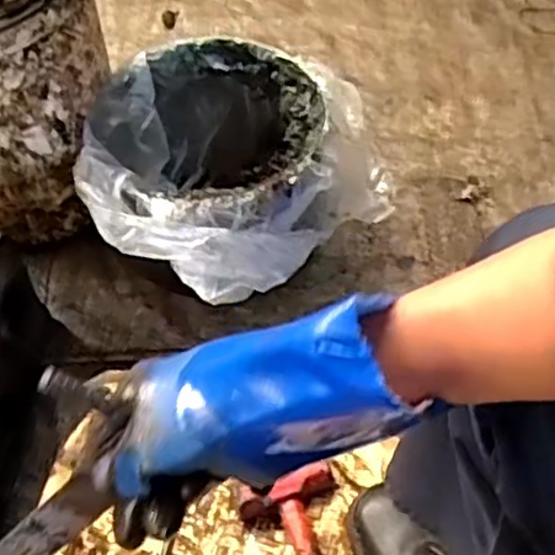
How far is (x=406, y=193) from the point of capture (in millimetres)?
1015

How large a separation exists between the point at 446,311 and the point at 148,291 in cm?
62.6

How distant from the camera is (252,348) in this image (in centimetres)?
36.9

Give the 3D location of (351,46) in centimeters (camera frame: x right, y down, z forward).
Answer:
(10.9, -34.1, 116.9)

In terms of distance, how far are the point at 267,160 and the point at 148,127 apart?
0.513 ft

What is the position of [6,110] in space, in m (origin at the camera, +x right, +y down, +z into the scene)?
(-0.287, -0.175, 0.816)

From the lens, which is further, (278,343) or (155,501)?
(155,501)

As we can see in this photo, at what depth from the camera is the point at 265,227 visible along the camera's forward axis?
0.821 meters

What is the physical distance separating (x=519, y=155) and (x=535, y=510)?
0.689m

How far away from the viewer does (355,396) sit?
34.8 centimetres

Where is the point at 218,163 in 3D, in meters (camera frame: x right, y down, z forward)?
(-0.079, -0.150, 1.025)

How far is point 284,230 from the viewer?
842mm

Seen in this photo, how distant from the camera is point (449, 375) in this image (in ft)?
1.231

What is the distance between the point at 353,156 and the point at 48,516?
1.946ft

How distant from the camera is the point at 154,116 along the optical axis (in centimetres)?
94.7

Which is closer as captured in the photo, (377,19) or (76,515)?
(76,515)

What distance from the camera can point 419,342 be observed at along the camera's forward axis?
37.3cm

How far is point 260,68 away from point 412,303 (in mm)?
650

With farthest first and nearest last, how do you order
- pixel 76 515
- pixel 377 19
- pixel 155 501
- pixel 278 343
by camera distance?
1. pixel 377 19
2. pixel 76 515
3. pixel 155 501
4. pixel 278 343

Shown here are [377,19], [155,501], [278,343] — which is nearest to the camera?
[278,343]

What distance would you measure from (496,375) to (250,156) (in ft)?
2.286

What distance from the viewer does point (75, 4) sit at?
811 millimetres
